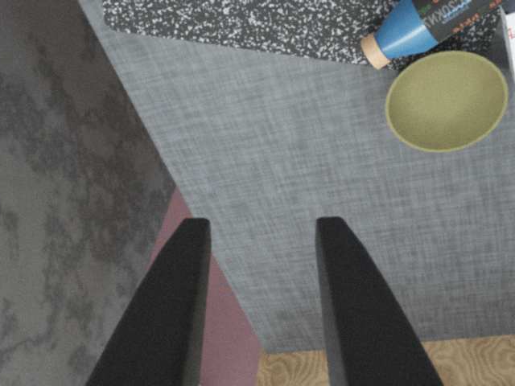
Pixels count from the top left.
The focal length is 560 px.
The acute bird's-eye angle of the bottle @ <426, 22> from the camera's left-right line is 42 degrees.
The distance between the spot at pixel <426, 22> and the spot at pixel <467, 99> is 12.1 centimeters.
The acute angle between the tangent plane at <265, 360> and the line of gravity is 0 degrees.
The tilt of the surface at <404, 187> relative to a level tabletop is 0 degrees.
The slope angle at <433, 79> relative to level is 0 degrees.
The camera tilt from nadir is 42 degrees.
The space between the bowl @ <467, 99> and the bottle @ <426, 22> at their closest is 0.6 centimeters.
